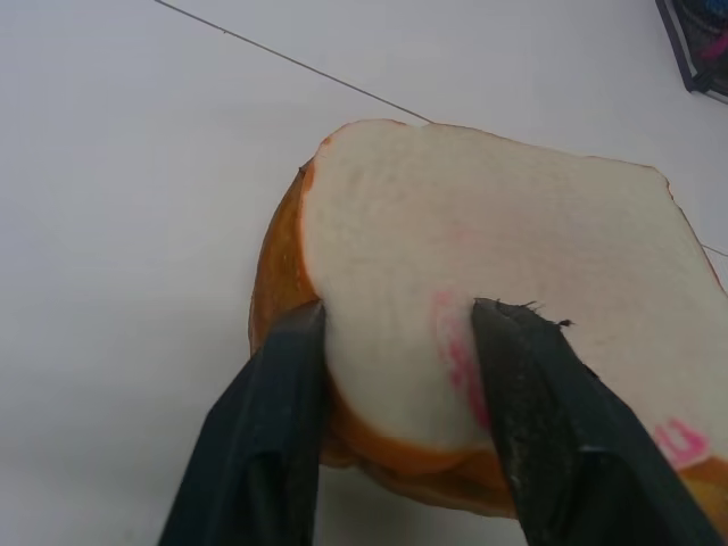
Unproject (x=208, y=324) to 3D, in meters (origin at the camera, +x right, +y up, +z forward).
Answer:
(-0.039, -0.012, 0.114)

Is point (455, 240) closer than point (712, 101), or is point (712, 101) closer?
point (455, 240)

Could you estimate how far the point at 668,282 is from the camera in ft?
0.415

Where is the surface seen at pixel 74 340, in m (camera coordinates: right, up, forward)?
(-0.068, -0.015, 0.106)

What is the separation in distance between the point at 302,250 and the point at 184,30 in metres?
0.140

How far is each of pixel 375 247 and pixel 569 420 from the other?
54mm

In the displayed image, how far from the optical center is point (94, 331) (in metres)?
0.108

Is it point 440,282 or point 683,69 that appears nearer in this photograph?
point 440,282

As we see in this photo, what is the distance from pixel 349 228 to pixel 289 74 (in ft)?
0.374

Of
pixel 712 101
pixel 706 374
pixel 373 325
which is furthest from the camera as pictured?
pixel 712 101

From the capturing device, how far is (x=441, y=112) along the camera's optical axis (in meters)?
0.204

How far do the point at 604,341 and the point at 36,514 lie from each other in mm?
127

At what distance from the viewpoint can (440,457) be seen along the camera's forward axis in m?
0.081

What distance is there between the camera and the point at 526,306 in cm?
10.1

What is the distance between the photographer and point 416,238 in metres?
0.107

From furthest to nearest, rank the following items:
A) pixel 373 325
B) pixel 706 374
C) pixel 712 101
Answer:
pixel 712 101
pixel 706 374
pixel 373 325

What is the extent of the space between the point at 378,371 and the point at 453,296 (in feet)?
0.087

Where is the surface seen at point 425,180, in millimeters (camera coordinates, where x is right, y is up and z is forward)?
(17, 25, 118)

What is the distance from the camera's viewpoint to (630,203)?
5.62 inches

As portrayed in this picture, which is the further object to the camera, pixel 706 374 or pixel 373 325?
pixel 706 374

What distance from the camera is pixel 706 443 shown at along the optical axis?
3.86 inches

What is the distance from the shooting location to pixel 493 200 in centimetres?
12.2

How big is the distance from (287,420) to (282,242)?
0.047m
